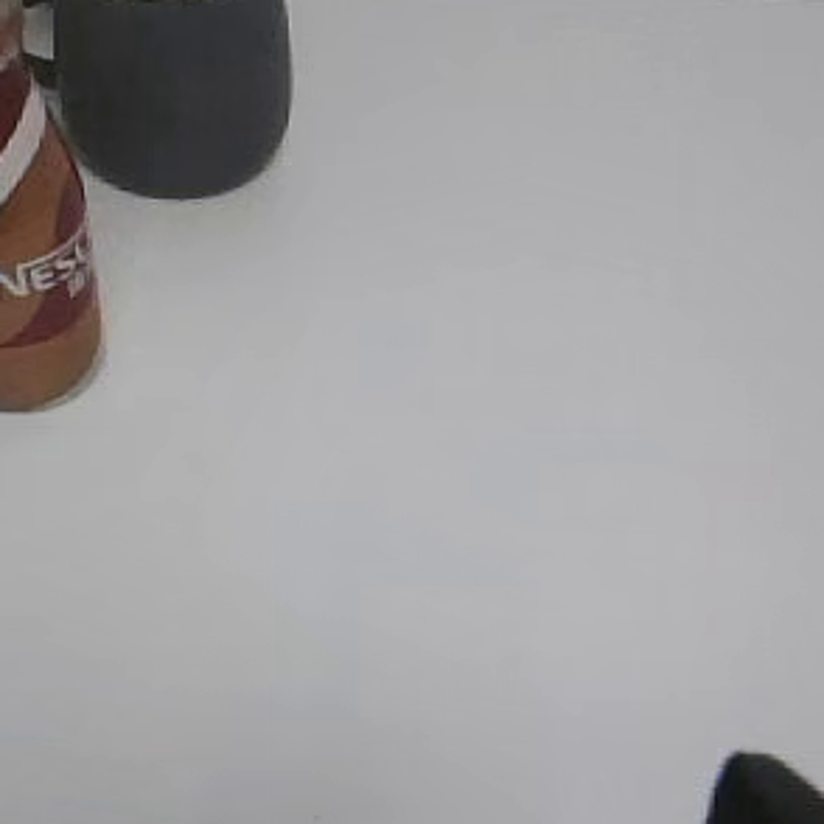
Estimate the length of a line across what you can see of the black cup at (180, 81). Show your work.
Real size ≈ 8.6 cm
Endpoints: (57, 81), (290, 81)
Apparent size = 290 − 57 = 233 px
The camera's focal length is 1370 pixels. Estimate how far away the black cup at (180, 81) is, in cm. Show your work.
Depth = focal length × real size / apparent size = 1370 × 8.6 / 233 = 50.6 cm
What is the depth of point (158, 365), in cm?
47.6
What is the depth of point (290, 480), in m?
0.45
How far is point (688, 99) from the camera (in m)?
0.58
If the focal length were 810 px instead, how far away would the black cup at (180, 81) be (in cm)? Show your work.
Depth = focal length × real size / apparent size = 810 × 8.6 / 233 = 29.9 cm
